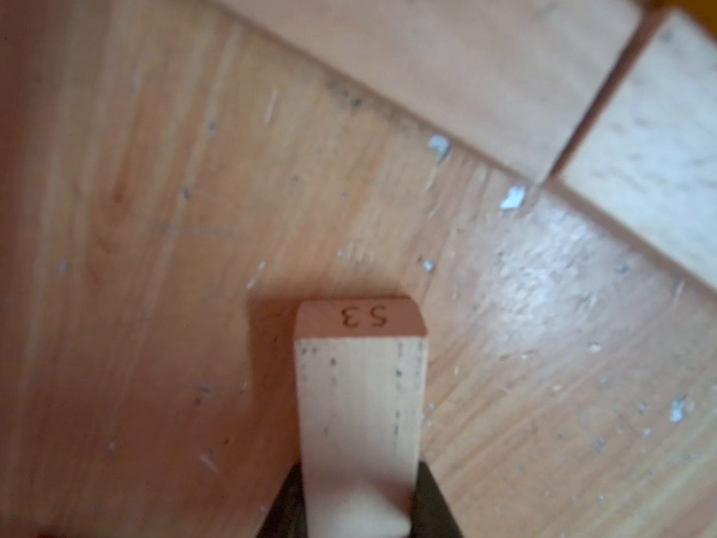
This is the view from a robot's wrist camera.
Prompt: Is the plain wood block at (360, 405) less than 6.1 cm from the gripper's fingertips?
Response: Yes.

